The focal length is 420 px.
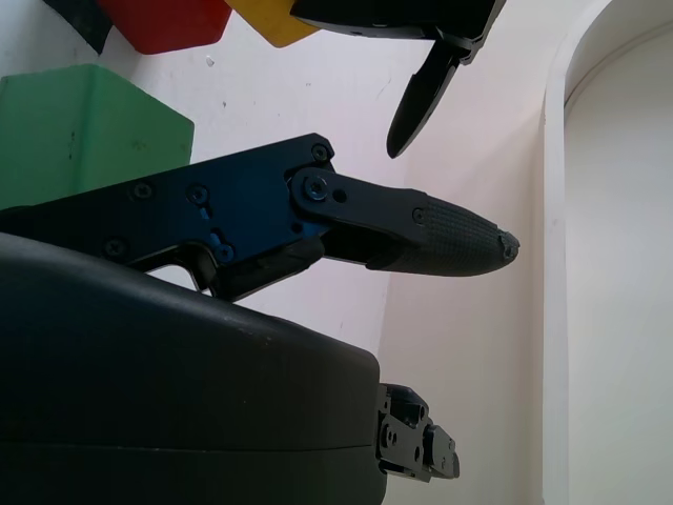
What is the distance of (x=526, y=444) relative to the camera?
0.701 meters

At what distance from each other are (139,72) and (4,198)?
96 millimetres

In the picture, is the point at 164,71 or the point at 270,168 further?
the point at 164,71

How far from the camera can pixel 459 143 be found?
3.181 ft

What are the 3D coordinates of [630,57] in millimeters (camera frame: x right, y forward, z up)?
(658, 945, 453)

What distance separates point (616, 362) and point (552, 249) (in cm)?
24.0

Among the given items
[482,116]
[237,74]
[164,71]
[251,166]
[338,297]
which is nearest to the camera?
[251,166]

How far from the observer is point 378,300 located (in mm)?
662

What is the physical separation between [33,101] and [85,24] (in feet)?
0.191

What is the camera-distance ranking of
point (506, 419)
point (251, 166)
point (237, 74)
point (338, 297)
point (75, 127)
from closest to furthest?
1. point (251, 166)
2. point (75, 127)
3. point (237, 74)
4. point (338, 297)
5. point (506, 419)

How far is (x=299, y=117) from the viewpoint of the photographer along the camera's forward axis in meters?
0.361

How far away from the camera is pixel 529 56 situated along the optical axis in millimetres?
1012

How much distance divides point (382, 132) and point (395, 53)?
147 mm

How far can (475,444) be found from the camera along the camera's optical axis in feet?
2.337

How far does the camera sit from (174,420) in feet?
0.187

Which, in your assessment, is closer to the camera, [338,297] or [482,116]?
[338,297]

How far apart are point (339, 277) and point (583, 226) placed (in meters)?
0.614

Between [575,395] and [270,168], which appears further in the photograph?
[575,395]

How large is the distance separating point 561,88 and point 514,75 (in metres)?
0.210

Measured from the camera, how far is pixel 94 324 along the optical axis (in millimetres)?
51

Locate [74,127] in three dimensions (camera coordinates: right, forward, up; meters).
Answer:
(-0.084, 0.127, 0.039)

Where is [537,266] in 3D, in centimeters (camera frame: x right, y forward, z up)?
(35.1, 75.1, -2.4)

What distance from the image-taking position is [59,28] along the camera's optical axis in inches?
6.37
